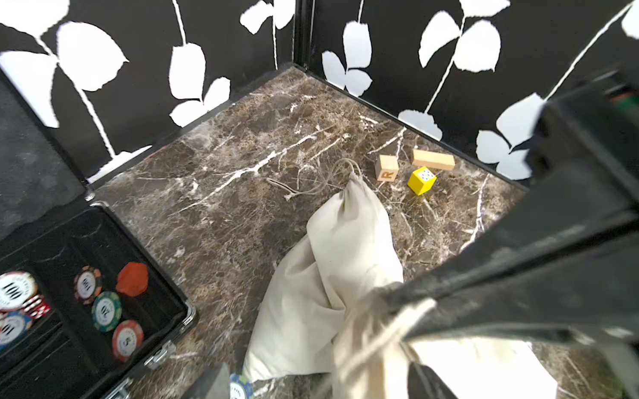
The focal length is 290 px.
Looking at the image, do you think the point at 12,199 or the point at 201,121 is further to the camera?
the point at 201,121

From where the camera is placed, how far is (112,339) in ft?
0.975

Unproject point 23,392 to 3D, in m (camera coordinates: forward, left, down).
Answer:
(0.267, 0.287, 0.176)

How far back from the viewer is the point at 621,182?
0.263 ft

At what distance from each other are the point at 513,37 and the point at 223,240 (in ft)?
1.797

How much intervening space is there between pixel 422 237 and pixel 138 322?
1.271 feet

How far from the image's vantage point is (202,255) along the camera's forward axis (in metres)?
0.381

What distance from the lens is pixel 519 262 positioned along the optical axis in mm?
89

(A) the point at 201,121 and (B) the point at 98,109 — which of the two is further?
(A) the point at 201,121

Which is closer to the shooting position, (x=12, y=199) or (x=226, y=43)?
(x=12, y=199)

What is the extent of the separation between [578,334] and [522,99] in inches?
21.37

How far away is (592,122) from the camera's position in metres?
0.090

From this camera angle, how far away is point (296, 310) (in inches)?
10.72

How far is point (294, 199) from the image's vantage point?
1.494 feet

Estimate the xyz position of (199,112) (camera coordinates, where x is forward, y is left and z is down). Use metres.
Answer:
(0.572, 0.235, -0.157)

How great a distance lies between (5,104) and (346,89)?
61.1 cm

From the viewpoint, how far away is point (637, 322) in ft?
0.228

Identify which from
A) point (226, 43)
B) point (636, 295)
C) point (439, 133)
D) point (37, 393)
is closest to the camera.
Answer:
point (636, 295)

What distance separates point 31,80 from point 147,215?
0.191 m

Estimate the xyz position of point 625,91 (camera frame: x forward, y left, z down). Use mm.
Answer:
(91, -94, -31)

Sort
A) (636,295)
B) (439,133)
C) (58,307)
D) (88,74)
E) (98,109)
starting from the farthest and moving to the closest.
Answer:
(439,133) > (98,109) > (88,74) > (58,307) > (636,295)

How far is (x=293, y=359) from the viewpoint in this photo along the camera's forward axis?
27.4 cm

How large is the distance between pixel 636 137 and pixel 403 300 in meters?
0.080
